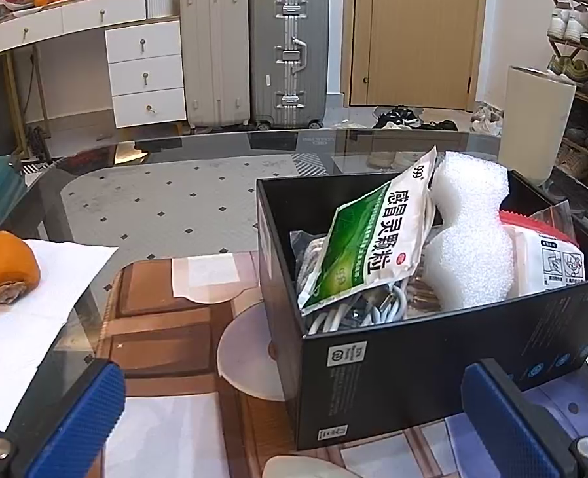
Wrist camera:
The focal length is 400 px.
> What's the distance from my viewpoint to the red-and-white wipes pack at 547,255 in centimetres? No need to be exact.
The camera is 17 cm from the red-and-white wipes pack at 547,255.
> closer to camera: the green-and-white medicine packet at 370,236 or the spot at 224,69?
The nearer one is the green-and-white medicine packet at 370,236.
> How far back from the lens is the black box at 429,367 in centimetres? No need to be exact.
14 cm from the camera.
